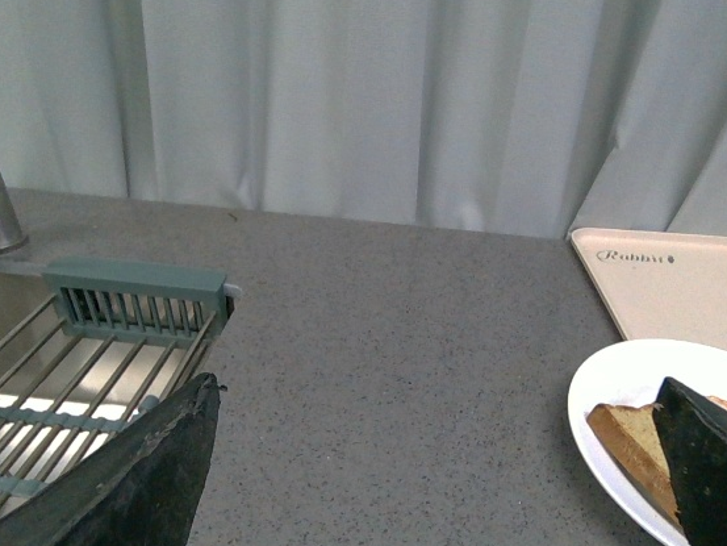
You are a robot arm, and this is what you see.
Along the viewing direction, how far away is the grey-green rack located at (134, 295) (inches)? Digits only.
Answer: 21.0
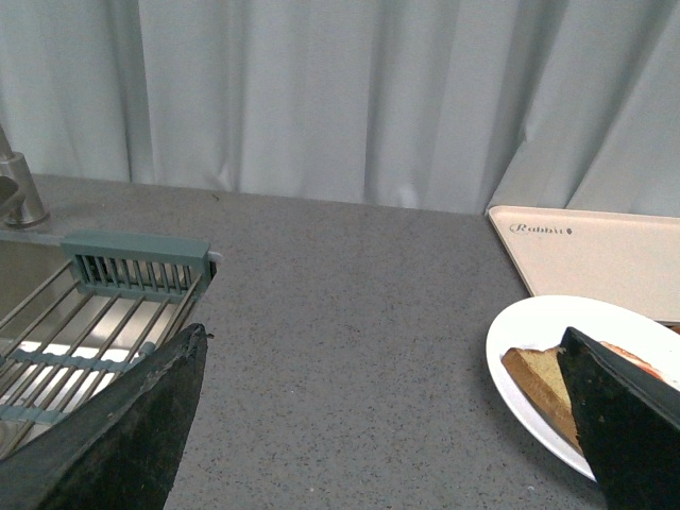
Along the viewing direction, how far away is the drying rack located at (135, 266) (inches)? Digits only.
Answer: 20.8
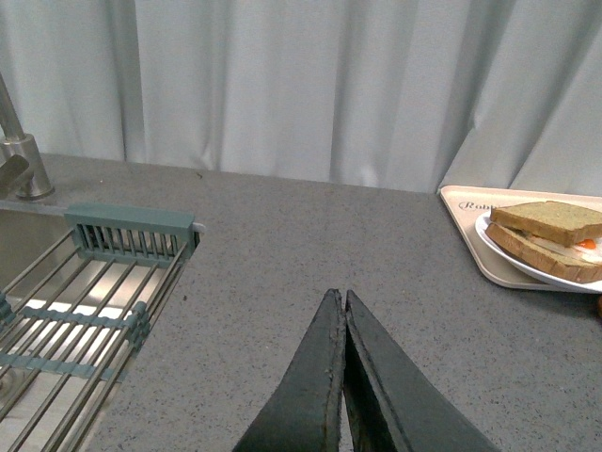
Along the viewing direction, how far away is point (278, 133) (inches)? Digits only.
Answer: 26.0
